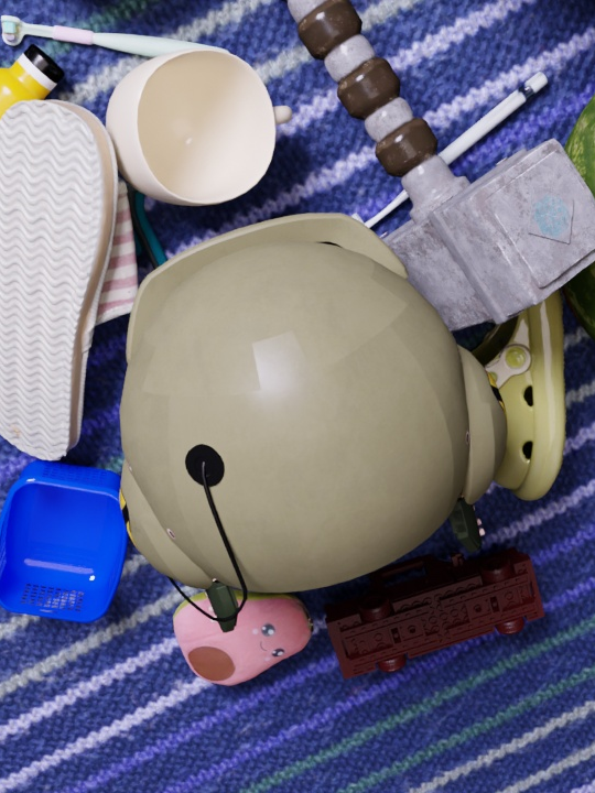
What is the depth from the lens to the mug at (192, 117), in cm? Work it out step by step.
Opposite edges: (105, 124), (277, 124)
Actual size across the view ≈ 11.4 cm
Size in pixels = 277 − 105 = 172 px
Focal length ≈ 1010 px
Depth = focal length × actual size / size in pixels = 1010 × 11.4 / 172 = 66.9 cm
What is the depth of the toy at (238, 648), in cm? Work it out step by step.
Opposite edges: (178, 645), (311, 627)
Actual size across the view ≈ 11.0 cm
Size in pixels = √((311 − 178)² + (645 − 627)²) = 134 px
Depth = focal length × actual size / size in pixels = 1010 × 11.0 / 134 = 82.9 cm
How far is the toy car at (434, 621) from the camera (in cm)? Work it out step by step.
Opposite edges: (330, 638), (535, 574)
Actual size across the view ≈ 17.6 cm
Size in pixels = √((535 − 330)² + (638 − 574)²) = 215 px
Depth = focal length × actual size / size in pixels = 1010 × 17.6 / 215 = 82.7 cm
